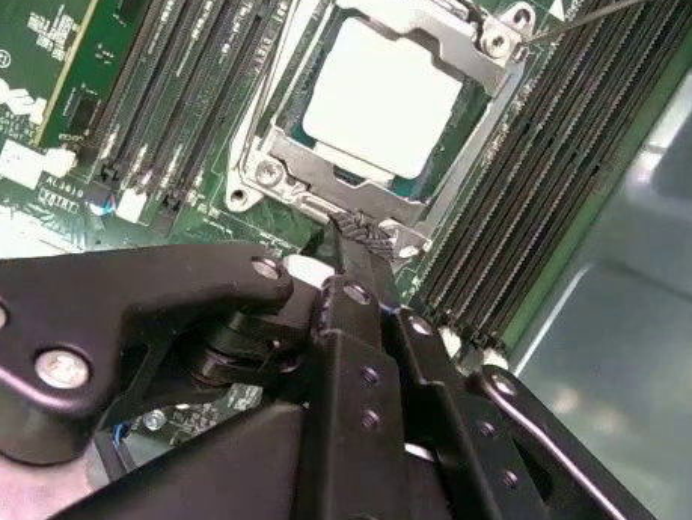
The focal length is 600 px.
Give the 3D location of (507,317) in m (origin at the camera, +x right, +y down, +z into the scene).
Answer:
(0.060, 0.021, 0.225)

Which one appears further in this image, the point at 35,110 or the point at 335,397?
the point at 35,110

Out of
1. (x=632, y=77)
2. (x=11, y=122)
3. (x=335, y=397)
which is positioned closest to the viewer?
(x=335, y=397)

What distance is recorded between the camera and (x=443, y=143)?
20.5 centimetres

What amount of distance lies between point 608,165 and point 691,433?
10.1 centimetres

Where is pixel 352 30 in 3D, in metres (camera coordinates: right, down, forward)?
(0.002, -0.070, 0.186)

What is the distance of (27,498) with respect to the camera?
60mm

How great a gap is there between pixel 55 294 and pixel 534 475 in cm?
8.6

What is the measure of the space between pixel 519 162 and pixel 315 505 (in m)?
0.174

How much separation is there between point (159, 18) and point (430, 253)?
11.7cm

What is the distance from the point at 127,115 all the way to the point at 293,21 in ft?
0.193

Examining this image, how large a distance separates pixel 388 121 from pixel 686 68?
0.361 ft

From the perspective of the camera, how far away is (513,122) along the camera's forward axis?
0.690 feet

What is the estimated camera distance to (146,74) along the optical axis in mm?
182

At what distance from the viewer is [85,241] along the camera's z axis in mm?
194

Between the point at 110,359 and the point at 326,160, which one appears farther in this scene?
the point at 326,160

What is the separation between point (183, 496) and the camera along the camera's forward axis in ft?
0.204

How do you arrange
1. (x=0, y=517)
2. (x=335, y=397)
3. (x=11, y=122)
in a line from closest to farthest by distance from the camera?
(x=0, y=517)
(x=335, y=397)
(x=11, y=122)

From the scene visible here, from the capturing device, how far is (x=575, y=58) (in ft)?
0.679

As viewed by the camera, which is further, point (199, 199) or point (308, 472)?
point (199, 199)

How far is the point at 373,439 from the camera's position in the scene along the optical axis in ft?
0.256

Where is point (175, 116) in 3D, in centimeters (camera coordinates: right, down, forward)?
(-5.4, -4.5, 18.8)

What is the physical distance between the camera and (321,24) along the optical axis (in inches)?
7.46
